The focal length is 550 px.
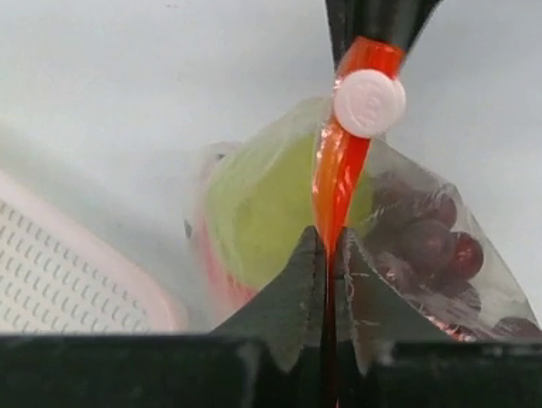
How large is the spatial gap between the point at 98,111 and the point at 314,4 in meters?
0.182

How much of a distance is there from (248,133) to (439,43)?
0.479 feet

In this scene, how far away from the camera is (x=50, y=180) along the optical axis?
442mm

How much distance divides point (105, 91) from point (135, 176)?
0.072 m

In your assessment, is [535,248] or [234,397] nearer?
[234,397]

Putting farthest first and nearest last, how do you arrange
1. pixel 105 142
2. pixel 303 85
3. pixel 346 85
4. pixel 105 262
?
pixel 105 142 → pixel 303 85 → pixel 105 262 → pixel 346 85

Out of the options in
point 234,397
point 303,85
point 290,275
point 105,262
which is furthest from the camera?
point 303,85

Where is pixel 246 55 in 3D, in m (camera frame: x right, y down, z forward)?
(-0.017, -0.107, 0.400)

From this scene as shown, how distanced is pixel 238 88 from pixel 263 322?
0.330 m

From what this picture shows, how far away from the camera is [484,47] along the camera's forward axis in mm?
348

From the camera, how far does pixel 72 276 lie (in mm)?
421

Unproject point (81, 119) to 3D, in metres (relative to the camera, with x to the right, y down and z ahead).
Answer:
(-0.143, -0.065, 0.438)

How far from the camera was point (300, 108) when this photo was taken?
1.189 ft

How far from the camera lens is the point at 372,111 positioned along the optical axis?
133mm

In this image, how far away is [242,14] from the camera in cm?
40.4

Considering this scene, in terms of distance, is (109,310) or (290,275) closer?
(290,275)

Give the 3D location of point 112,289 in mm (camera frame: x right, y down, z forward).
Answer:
(-111, 60, 410)

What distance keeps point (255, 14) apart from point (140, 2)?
3.73 inches

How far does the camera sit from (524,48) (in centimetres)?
34.0

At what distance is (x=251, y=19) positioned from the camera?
0.402 m

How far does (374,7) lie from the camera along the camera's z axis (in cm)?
12.3

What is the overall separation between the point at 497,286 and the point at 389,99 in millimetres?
239

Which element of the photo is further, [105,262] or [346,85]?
[105,262]
